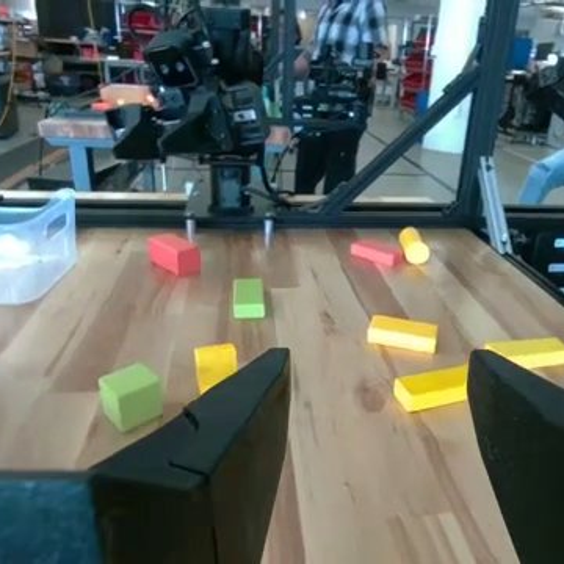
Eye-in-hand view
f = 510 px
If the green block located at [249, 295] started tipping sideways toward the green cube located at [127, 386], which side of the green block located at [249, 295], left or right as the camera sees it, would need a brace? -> left
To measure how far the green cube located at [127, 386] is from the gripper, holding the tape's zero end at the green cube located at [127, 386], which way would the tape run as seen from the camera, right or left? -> right
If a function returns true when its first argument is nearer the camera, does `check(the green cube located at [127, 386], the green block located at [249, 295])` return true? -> yes
